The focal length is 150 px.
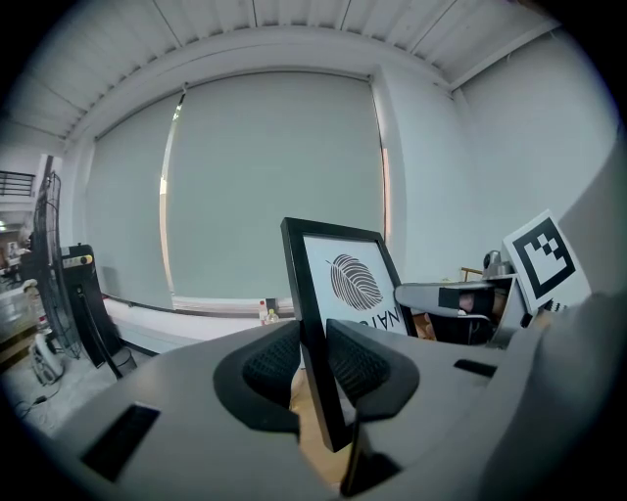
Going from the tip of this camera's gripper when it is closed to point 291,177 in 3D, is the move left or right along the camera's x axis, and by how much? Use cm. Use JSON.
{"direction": "left", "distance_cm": 20.0}

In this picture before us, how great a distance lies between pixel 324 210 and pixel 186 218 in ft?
3.987

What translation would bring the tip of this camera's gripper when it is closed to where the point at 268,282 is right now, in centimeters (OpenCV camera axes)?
(-39.8, 23.7, 109.4)

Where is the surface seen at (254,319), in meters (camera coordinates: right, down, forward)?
(-0.578, 0.681, 1.270)

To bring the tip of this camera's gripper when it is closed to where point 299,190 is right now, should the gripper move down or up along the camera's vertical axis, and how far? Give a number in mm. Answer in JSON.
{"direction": "up", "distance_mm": 523}

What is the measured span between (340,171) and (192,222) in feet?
4.439

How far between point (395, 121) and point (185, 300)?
8.856ft

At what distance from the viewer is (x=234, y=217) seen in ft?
3.643

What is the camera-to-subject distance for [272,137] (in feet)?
3.495

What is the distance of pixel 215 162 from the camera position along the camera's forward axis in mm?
1028

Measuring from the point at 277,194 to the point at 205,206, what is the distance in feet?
2.092

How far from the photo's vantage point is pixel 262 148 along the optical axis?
1.068 m

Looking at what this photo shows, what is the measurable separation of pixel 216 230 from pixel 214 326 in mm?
885

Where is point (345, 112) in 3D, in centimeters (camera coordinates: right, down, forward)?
(28.8, -130.3, 110.5)

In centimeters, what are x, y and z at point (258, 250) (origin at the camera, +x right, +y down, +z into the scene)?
(-46.5, 2.4, 116.5)

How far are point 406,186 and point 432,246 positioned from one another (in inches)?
22.85

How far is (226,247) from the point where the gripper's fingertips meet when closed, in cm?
126.1

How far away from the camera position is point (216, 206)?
1.078 meters

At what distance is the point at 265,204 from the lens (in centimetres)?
113.0

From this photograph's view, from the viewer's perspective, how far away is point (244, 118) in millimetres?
1004

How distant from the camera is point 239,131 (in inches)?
40.08

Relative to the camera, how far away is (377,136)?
3.843 feet

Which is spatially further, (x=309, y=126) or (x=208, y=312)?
(x=208, y=312)
